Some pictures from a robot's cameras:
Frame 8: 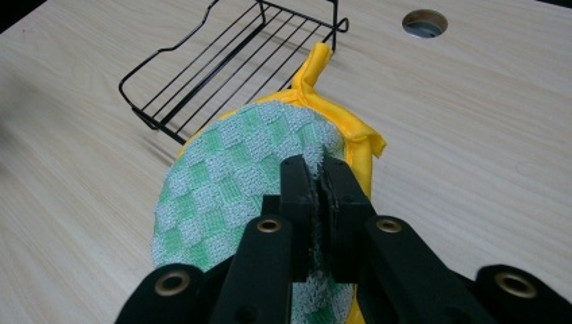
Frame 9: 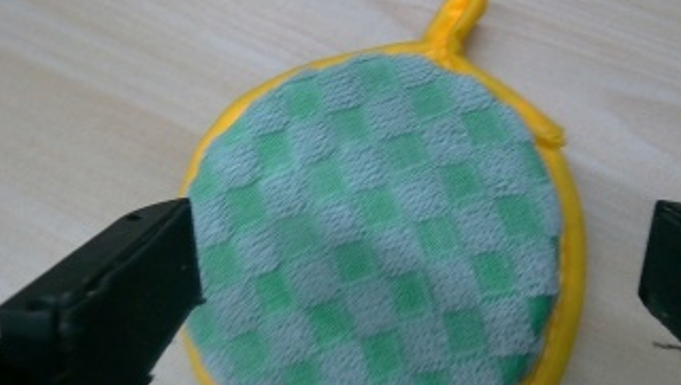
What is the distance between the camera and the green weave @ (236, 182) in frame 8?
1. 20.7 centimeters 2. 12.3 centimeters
2. 12.3 centimeters
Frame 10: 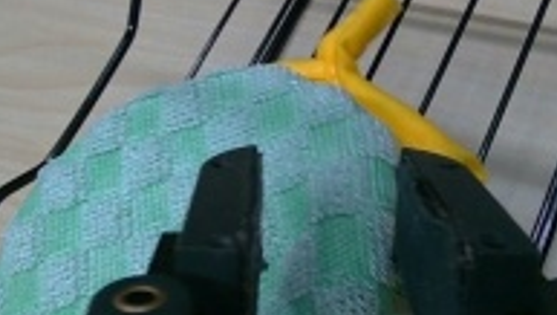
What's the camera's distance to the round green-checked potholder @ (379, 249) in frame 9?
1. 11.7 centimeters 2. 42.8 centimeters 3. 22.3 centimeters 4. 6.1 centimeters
1. 11.7 centimeters
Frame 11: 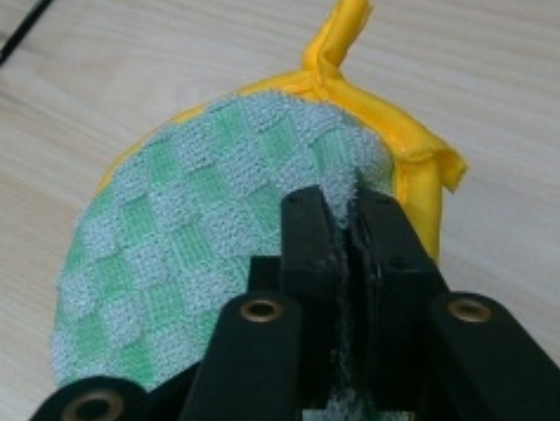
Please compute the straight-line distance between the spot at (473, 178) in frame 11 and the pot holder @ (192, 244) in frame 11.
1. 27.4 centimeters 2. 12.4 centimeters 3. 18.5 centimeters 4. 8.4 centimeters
2. 12.4 centimeters
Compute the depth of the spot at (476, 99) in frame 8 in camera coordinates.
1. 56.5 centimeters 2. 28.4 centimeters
2. 28.4 centimeters
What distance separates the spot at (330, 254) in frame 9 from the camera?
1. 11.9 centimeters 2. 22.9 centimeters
1. 11.9 centimeters
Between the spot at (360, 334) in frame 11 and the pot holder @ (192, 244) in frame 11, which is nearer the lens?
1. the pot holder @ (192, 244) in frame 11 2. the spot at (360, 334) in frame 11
2. the spot at (360, 334) in frame 11
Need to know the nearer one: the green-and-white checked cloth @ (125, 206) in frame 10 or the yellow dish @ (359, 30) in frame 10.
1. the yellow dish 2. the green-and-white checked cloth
2. the green-and-white checked cloth
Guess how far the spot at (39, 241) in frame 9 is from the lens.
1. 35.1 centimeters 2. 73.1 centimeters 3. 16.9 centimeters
3. 16.9 centimeters
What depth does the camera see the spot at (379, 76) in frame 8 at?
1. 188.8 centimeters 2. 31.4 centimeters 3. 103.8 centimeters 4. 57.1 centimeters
2. 31.4 centimeters
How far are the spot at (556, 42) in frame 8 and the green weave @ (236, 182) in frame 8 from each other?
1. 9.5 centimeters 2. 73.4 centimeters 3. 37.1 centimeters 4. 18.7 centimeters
3. 37.1 centimeters
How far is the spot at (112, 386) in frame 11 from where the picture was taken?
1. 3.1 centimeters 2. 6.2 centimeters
2. 6.2 centimeters
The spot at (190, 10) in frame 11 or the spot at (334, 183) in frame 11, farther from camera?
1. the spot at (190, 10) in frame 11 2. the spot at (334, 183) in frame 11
1. the spot at (190, 10) in frame 11
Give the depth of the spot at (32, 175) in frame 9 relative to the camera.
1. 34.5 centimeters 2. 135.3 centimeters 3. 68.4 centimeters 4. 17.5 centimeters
4. 17.5 centimeters
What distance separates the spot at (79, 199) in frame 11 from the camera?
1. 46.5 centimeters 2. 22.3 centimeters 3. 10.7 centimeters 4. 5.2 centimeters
2. 22.3 centimeters
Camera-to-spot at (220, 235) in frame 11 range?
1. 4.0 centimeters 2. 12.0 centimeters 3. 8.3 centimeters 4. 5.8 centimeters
2. 12.0 centimeters
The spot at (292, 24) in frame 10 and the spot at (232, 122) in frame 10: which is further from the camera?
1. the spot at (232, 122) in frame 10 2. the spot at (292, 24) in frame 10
2. the spot at (292, 24) in frame 10
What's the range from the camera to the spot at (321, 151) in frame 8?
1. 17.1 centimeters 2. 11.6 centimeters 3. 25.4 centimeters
2. 11.6 centimeters
